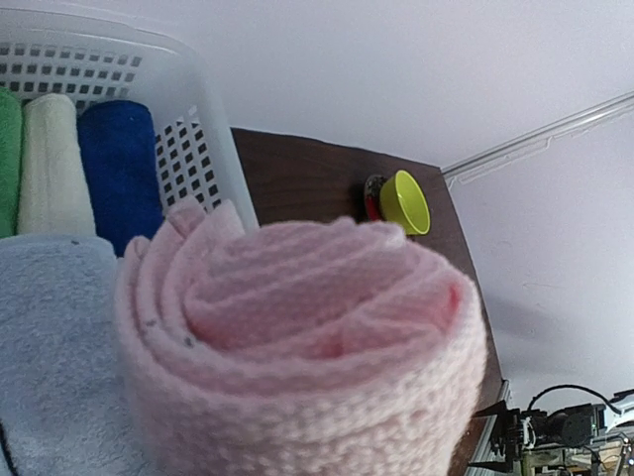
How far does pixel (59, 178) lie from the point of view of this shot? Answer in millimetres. approximately 147 millimetres
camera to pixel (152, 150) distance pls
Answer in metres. approximately 0.206 metres
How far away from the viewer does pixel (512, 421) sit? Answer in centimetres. approximately 47.6 centimetres
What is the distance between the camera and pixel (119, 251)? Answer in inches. approximately 6.9 inches
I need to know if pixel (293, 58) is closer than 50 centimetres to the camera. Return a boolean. true
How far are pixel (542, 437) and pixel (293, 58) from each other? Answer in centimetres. approximately 69.6 centimetres
